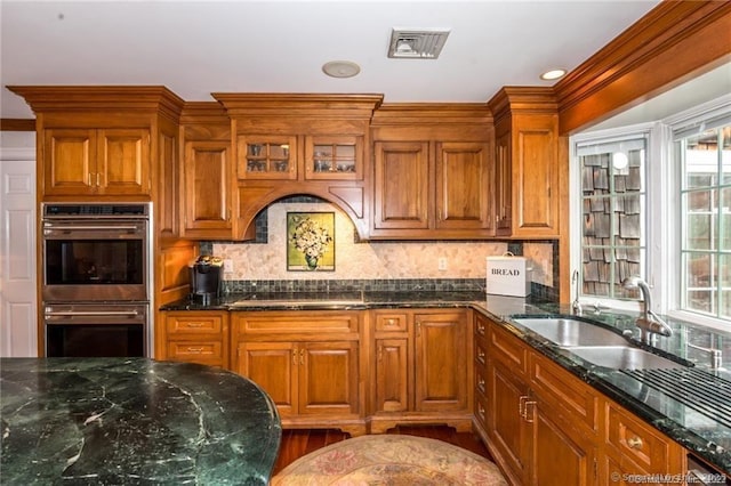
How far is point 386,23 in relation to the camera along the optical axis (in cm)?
186

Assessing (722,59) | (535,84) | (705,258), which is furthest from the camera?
(535,84)

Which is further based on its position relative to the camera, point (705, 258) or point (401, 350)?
point (401, 350)

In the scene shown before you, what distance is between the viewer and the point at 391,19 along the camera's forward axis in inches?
72.0

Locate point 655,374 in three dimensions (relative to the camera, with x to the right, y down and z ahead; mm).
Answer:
(1065, 485, 1444)

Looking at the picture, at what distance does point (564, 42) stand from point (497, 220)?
53.9 inches

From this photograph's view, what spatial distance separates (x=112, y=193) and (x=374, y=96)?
2.00m

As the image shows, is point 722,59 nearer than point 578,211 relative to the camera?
Yes

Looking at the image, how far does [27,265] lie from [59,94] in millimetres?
1754

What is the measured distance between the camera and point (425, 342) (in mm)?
2924

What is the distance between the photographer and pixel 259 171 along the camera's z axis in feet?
9.84

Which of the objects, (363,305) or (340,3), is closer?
(340,3)

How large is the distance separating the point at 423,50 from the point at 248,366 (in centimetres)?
237

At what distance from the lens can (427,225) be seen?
3154 mm

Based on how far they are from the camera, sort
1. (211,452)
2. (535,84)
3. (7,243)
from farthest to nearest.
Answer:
(7,243) > (535,84) > (211,452)

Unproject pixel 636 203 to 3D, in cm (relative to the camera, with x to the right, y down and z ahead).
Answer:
(175, -25, 254)

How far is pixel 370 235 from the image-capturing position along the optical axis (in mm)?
3119

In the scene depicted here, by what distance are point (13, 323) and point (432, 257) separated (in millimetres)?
3811

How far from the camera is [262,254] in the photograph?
347cm

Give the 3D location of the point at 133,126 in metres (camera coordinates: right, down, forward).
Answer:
(-1.65, -0.83, 2.78)

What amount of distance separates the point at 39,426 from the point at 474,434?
2621 millimetres

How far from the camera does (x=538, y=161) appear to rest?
9.29 feet

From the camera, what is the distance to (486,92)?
2840 mm
